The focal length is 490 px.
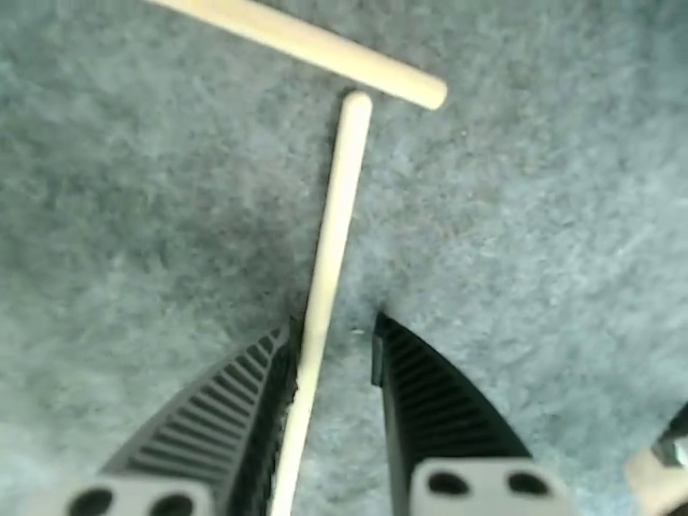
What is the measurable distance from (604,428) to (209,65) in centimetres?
16.1

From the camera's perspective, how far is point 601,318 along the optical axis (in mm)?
140

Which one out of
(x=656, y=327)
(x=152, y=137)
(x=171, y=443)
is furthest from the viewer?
(x=656, y=327)

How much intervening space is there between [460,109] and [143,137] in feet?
0.23

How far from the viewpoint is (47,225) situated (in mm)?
113

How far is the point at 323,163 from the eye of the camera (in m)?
0.11

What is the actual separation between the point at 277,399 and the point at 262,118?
61 mm

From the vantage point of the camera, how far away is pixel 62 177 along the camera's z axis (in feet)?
0.36

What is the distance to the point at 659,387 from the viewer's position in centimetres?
15.5

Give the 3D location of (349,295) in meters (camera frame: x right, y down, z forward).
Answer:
(0.004, 0.011, 0.129)

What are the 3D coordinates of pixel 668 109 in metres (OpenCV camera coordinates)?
(0.078, -0.033, 0.115)

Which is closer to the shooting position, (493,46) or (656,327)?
(493,46)

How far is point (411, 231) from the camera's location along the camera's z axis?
12.3cm

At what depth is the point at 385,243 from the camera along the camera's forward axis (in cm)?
12.3

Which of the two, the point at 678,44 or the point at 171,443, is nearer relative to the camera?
the point at 171,443

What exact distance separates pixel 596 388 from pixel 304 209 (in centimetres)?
10.8

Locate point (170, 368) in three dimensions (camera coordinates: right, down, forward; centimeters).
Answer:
(-4.4, 3.2, 13.4)

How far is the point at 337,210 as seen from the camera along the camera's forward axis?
115mm

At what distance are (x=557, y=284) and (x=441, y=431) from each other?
2.65 inches

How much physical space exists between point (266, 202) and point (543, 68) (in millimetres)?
69

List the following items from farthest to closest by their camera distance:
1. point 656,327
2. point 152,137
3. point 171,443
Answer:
point 656,327
point 152,137
point 171,443

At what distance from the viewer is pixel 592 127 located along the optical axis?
11.5 cm
